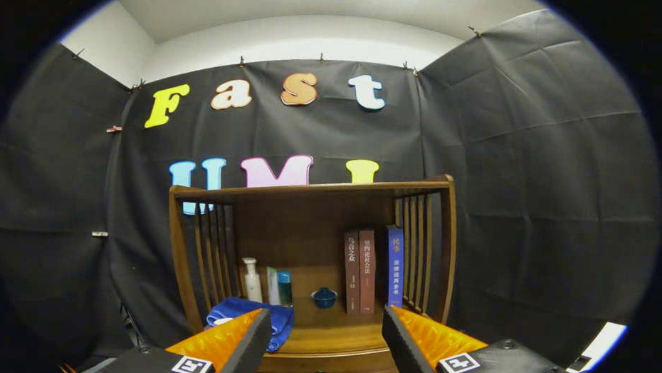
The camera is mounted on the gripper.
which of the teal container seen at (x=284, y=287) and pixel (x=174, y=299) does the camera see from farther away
Pixel (x=174, y=299), by depth.
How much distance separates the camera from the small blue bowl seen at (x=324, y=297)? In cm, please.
About 58.6 cm from the camera.
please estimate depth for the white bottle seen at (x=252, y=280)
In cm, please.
It's roughly 57.3 cm from the lens.
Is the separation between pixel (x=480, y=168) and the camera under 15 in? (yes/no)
no
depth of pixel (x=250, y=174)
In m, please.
Roughly 1.120 m from the viewpoint.
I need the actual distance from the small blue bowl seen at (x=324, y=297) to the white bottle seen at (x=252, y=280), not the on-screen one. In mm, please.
approx 212 mm
